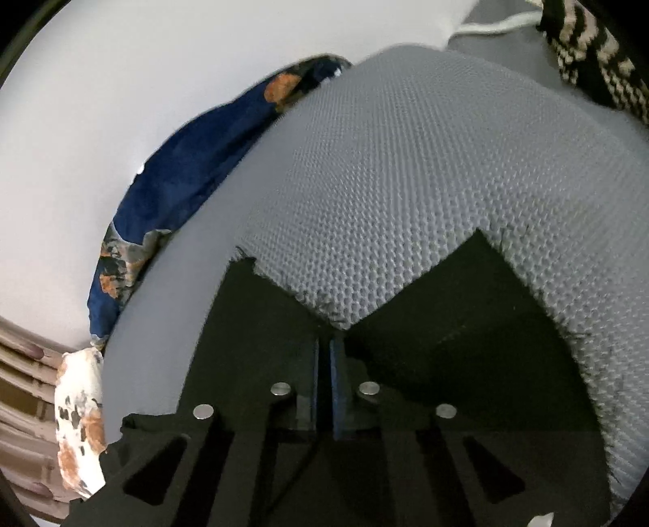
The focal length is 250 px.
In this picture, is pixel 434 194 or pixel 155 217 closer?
pixel 434 194

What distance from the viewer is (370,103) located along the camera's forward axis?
206mm

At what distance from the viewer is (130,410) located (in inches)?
12.04

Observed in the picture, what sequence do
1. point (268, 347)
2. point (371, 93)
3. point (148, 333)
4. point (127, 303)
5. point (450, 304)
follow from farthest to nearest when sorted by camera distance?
point (127, 303) → point (148, 333) → point (371, 93) → point (268, 347) → point (450, 304)

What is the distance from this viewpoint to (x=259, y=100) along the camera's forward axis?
278mm

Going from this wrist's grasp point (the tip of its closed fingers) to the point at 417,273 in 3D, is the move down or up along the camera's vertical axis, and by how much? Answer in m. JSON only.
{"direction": "up", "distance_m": 0.037}

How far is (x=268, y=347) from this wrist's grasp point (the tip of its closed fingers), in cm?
4.8

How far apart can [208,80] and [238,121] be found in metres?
0.12

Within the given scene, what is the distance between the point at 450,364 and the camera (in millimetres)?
96

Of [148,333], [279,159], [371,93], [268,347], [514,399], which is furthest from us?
[148,333]

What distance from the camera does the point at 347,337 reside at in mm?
130

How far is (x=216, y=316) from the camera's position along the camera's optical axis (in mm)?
202

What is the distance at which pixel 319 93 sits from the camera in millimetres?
279

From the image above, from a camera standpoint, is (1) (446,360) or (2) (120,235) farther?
(2) (120,235)

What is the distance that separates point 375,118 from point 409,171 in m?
0.09

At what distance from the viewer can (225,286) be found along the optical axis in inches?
8.42

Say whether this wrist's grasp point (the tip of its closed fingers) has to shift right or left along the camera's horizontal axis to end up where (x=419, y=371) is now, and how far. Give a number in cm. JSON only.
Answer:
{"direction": "right", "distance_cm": 4.2}

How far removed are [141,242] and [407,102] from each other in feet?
1.49

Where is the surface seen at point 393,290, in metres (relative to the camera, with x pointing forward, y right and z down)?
(0.129, 0.037, 0.009)

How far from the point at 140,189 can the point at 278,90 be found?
276mm

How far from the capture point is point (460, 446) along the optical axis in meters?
0.05

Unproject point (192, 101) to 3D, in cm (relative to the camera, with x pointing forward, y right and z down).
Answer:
(29.7, -21.8, -28.5)

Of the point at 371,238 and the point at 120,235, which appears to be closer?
the point at 371,238

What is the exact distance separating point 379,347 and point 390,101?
0.708 feet

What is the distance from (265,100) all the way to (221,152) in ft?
0.32

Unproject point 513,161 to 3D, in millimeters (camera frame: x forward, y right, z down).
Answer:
(108, 115, -69)

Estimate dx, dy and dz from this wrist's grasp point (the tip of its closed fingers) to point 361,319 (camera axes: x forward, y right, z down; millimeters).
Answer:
(2, 19, -12)
